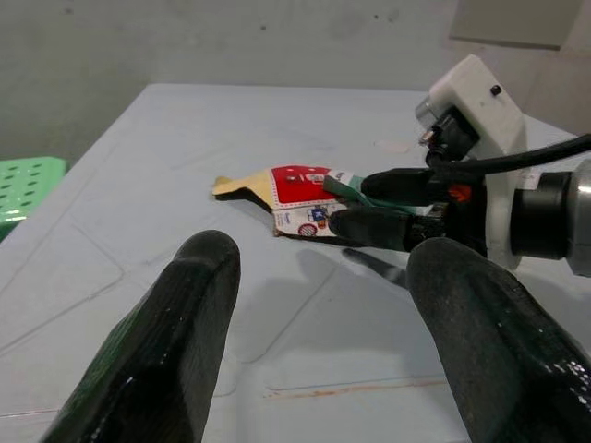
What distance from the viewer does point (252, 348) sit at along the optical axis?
0.200 metres

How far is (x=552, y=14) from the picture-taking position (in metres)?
0.854

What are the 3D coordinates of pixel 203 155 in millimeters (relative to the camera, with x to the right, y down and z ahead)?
(-110, -77, 437)

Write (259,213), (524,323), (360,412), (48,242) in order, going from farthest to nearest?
(259,213) → (48,242) → (360,412) → (524,323)

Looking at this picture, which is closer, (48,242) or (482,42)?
(48,242)

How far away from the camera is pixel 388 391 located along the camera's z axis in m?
0.185

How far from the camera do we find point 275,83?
0.882 meters

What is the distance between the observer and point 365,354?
0.203m

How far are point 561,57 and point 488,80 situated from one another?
0.938 metres

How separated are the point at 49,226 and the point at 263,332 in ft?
0.644

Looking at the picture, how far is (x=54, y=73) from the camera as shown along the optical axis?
849 mm

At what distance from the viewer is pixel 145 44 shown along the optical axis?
0.853 metres

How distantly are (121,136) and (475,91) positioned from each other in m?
0.437

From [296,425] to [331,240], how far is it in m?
0.154

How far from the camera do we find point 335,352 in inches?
8.01

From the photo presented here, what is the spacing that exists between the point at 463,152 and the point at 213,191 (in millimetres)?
231

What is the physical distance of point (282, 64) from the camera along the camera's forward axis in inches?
34.31

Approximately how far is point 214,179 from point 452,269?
12.87 inches

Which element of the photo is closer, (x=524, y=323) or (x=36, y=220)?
(x=524, y=323)

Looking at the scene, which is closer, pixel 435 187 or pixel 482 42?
pixel 435 187

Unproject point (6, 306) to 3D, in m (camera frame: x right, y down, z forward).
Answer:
(-0.166, 0.049, 0.213)

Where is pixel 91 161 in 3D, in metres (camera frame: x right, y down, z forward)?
(-0.222, -0.064, 0.402)

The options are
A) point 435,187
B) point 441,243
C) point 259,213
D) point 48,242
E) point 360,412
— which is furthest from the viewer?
point 259,213
